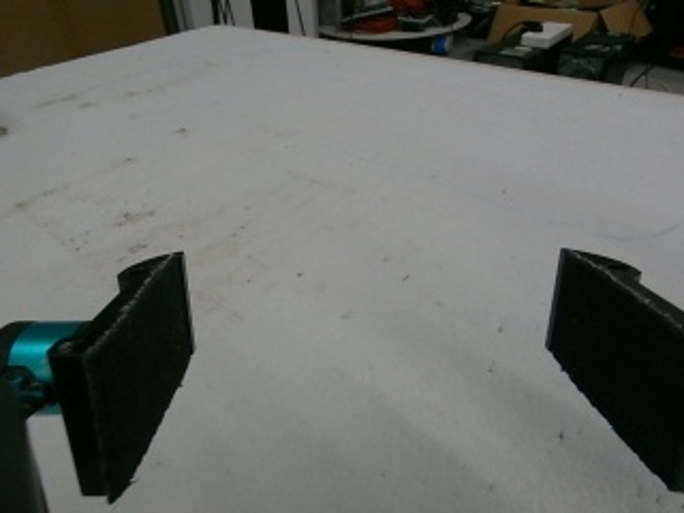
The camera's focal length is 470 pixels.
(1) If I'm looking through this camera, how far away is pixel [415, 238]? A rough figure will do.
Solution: Close to 0.22 metres.
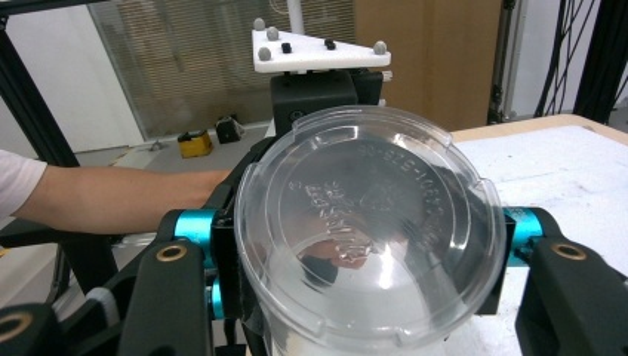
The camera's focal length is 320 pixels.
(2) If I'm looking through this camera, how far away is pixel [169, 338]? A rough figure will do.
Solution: Close to 0.05 metres.
